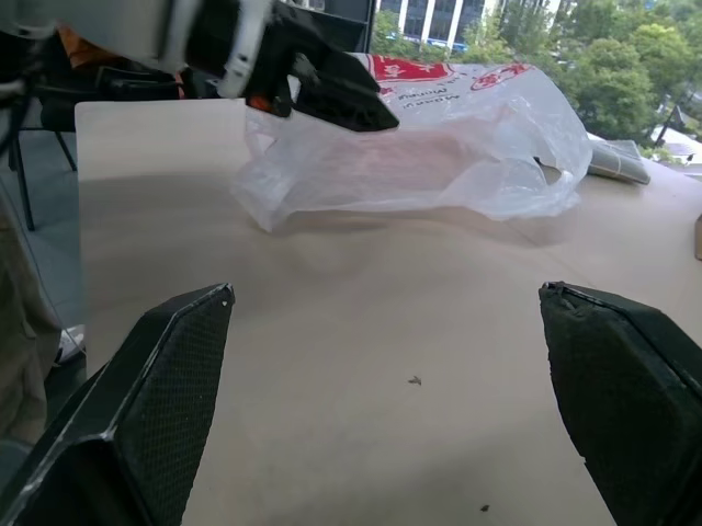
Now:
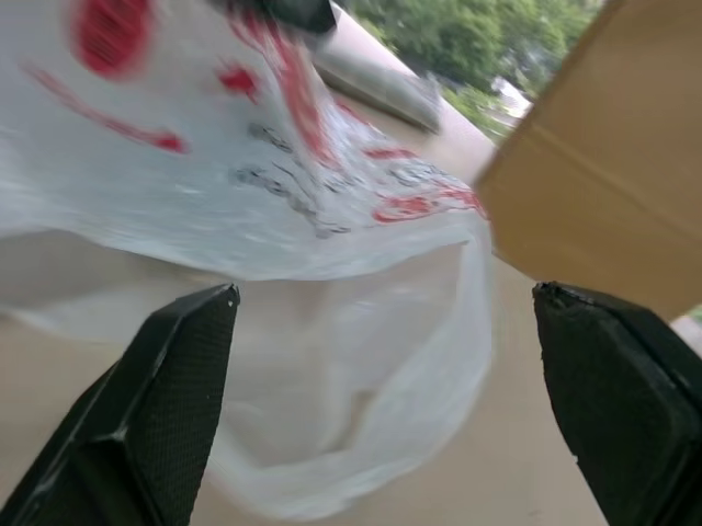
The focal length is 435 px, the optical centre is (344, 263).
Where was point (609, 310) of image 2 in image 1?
on the gripper
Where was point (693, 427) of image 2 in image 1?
on the gripper
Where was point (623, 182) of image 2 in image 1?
out of view
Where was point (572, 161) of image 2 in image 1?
out of view
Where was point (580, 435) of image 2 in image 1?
on the gripper
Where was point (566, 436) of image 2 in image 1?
on the gripper
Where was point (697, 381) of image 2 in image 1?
on the gripper
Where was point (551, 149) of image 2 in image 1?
out of view
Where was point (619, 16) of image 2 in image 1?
out of view
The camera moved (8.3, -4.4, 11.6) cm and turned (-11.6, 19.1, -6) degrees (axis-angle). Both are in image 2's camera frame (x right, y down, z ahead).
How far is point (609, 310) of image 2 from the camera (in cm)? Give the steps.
Match in image 1: it moves with the camera, so can't triangulate
Depth: about 7.5 cm
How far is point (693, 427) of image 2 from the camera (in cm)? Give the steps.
Match in image 1: it moves with the camera, so can't triangulate
Depth: about 5.5 cm
